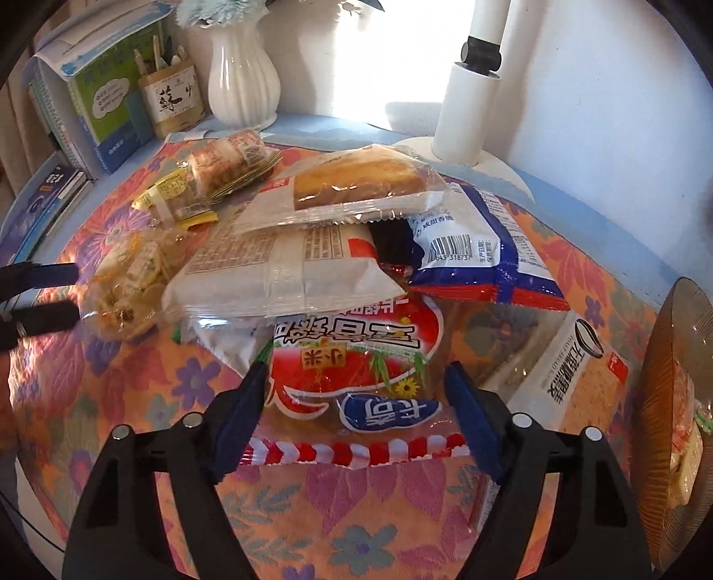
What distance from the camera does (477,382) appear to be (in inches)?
5.62

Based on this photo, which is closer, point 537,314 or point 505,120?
point 537,314

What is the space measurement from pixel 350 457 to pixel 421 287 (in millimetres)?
73

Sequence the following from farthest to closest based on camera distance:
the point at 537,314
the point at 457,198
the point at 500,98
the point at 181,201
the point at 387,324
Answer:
the point at 500,98
the point at 181,201
the point at 537,314
the point at 457,198
the point at 387,324

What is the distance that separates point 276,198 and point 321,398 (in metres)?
0.090

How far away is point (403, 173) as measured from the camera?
12.6 cm

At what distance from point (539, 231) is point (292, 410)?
0.718ft

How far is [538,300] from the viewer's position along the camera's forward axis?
0.114m

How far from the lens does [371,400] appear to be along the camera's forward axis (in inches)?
3.68

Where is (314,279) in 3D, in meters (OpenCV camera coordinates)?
(-0.015, -0.006, 0.099)

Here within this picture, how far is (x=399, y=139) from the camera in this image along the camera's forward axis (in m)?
0.282

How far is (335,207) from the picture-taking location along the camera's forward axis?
0.117 metres

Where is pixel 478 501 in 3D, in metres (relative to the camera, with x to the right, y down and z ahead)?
(0.066, 0.109, 0.105)

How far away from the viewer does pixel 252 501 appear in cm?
10.7

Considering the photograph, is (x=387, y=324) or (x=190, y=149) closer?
(x=387, y=324)

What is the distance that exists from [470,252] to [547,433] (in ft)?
0.263

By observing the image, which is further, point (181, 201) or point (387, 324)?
point (181, 201)

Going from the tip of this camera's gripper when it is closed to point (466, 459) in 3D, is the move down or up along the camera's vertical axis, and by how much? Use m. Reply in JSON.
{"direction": "down", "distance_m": 0.052}

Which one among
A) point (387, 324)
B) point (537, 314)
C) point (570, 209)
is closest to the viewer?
point (387, 324)

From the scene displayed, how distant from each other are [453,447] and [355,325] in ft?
0.211

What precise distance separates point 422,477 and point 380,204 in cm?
13.7

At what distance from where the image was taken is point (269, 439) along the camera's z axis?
9.5 centimetres

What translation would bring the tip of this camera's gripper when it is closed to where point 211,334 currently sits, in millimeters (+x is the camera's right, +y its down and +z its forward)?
(-78, -16, 2)

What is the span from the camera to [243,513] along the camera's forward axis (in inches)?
4.03

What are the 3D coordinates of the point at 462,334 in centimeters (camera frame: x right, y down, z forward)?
(6.5, 2.4, 15.7)

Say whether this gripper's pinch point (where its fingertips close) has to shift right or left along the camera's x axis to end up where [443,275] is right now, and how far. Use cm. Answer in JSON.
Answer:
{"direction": "right", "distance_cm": 3.5}

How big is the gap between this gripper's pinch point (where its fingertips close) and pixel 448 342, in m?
0.058
